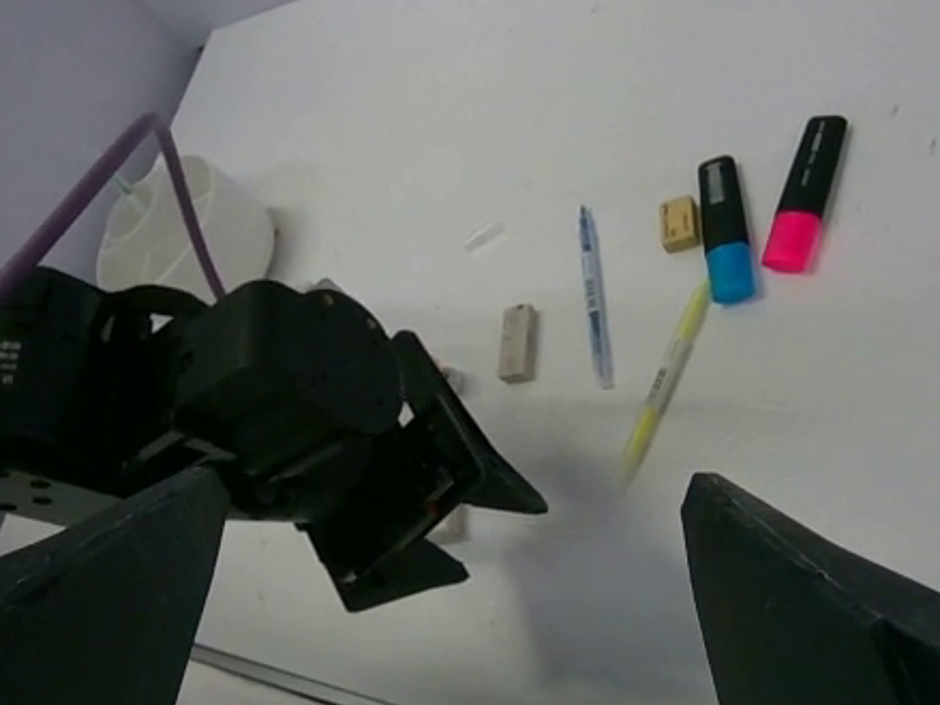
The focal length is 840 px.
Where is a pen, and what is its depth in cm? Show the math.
Position in the image: (699, 305)
Edge pixels: (621, 481), (708, 283)
Apparent span = √((708 − 621)² + (481 − 283)²) = 216 px
Real span ≈ 13.4 cm
Depth = focal length × real span ÷ apparent span = 840 × 13.4 ÷ 216 = 52.1 cm
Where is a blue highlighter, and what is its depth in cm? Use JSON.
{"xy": [722, 196], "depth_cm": 52.4}
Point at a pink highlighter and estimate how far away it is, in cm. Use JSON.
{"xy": [797, 228], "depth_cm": 48.7}
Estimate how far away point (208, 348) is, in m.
0.28
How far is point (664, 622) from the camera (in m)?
0.45
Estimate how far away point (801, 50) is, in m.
0.56
